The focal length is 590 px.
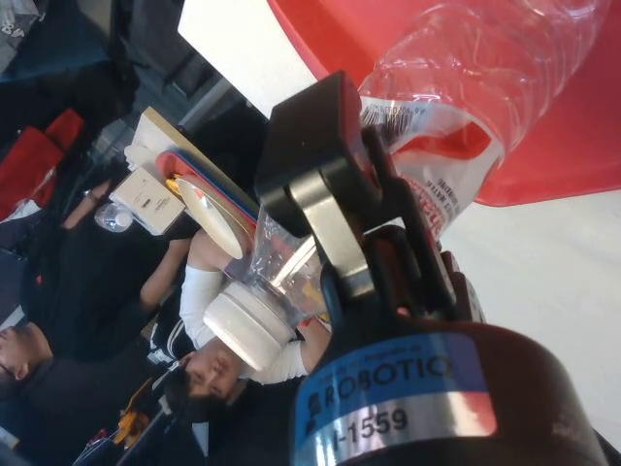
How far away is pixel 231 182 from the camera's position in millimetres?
1264

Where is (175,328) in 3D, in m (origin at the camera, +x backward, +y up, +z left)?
(-2.181, -0.315, 0.505)

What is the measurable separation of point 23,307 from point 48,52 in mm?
911

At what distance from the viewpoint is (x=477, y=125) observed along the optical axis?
0.222 m

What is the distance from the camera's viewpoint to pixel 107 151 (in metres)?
4.541

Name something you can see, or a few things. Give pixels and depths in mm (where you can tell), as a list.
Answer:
- tray (572, 146): 366 mm
- cap (247, 329)

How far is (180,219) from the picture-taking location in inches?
82.58

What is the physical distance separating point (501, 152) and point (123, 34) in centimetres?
214.1

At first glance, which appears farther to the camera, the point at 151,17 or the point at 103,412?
the point at 103,412

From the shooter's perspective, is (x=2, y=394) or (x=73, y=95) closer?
(x=2, y=394)

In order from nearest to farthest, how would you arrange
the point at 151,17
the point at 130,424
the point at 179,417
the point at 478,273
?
the point at 478,273 < the point at 151,17 < the point at 179,417 < the point at 130,424

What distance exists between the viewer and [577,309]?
53.5 cm

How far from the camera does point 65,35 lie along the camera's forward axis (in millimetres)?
1908

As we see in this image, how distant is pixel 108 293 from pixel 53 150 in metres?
0.597

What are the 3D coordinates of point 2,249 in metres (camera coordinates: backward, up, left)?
(-3.885, -0.045, 2.021)

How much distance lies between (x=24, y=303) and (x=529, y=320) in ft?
6.632

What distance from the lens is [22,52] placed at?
1898mm

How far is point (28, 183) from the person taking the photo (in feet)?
7.333
